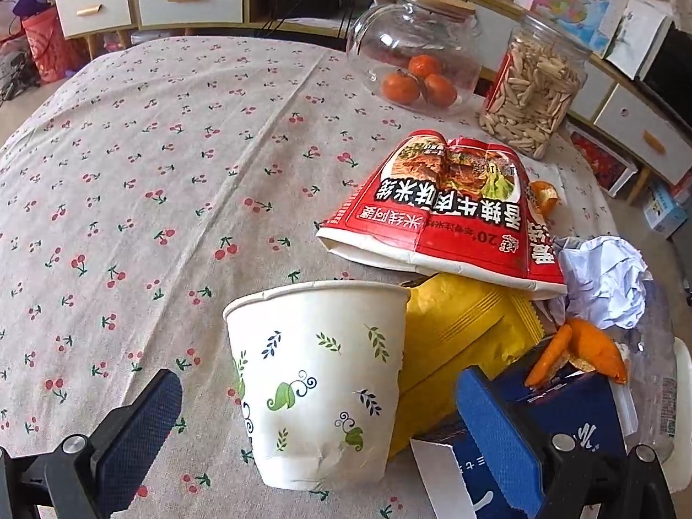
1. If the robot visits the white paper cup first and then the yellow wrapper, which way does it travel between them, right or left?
Right.
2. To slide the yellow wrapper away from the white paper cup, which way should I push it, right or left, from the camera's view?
Right.
